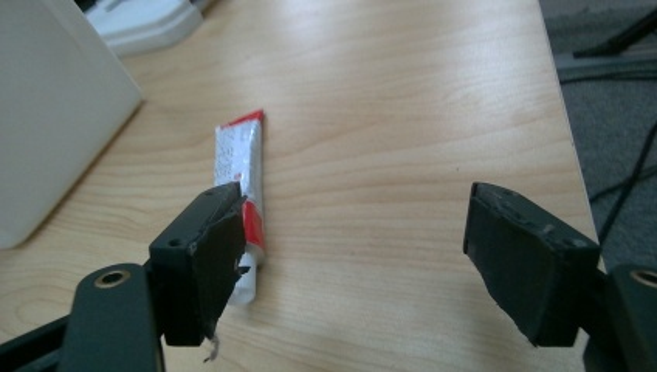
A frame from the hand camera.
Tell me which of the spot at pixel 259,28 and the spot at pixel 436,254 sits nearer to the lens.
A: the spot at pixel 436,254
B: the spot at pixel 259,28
A: the spot at pixel 436,254

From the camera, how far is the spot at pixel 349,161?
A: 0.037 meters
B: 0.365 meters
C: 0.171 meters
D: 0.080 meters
C: 0.171 meters

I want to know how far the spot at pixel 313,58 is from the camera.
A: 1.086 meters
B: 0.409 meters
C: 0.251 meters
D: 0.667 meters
C: 0.251 meters

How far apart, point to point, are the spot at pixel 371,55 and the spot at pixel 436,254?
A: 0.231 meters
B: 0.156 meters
B: 0.156 meters

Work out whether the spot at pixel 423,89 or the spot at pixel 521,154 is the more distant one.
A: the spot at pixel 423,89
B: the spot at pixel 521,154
A: the spot at pixel 423,89

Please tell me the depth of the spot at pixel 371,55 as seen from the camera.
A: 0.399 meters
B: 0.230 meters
B: 0.230 meters

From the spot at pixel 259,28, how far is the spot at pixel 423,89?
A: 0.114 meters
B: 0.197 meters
B: 0.197 meters

